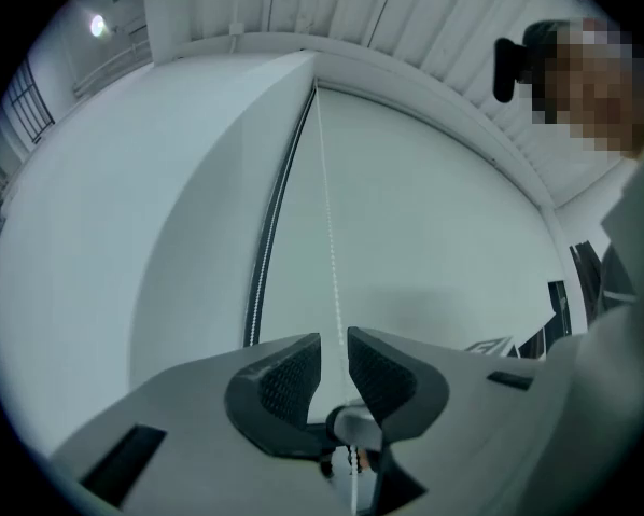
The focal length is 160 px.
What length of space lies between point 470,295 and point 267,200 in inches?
21.86

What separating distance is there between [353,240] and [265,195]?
207 millimetres

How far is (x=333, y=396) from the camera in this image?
0.217 meters

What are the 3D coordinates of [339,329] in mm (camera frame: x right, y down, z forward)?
(29, 121, 261)

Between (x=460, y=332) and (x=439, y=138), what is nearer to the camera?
(x=460, y=332)

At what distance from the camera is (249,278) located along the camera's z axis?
272 millimetres

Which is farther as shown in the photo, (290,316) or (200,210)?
(290,316)

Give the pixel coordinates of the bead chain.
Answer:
[331,241]

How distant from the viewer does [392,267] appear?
32.1 centimetres

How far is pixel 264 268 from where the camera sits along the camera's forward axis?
28.7cm

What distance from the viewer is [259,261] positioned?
292 mm

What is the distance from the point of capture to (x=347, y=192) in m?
0.379

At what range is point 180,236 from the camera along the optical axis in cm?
9.9

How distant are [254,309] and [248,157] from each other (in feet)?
0.775

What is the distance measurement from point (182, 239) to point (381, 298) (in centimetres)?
30.4

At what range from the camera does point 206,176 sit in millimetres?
116

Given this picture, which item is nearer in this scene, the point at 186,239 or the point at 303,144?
the point at 186,239

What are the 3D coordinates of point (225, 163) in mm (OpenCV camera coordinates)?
(-102, -98, 142)
